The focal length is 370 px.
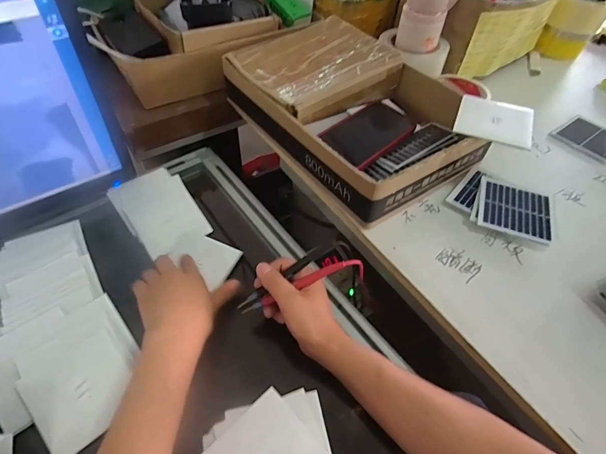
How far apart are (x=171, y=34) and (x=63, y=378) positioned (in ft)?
1.66

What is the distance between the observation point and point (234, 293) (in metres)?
0.44

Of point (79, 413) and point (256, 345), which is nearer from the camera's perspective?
point (79, 413)

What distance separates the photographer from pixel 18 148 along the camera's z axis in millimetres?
426

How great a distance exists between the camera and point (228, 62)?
1.844 ft

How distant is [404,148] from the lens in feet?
1.68

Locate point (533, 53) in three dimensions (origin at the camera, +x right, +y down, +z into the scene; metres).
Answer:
(0.467, -0.352, 0.749)

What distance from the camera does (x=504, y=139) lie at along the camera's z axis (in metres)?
0.45

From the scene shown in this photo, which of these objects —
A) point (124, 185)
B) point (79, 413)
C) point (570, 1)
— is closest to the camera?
point (79, 413)

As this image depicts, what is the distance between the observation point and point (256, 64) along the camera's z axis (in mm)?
566

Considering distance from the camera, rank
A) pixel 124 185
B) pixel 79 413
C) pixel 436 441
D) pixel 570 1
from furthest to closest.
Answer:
pixel 570 1
pixel 124 185
pixel 79 413
pixel 436 441

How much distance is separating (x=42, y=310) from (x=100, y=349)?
0.264 ft

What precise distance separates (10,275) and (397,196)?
0.48m

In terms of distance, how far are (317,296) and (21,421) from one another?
0.31 meters

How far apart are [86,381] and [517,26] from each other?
79.5cm

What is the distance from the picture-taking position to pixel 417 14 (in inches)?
21.93

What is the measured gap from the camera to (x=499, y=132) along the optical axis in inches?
17.96

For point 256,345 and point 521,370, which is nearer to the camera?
point 521,370

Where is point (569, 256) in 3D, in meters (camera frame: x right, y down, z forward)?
(0.324, 0.036, 0.457)

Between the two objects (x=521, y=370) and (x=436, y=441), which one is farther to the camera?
(x=521, y=370)

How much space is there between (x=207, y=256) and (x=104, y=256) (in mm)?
135

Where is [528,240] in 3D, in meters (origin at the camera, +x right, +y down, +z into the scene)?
(0.264, 0.015, 0.438)

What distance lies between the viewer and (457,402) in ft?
1.10
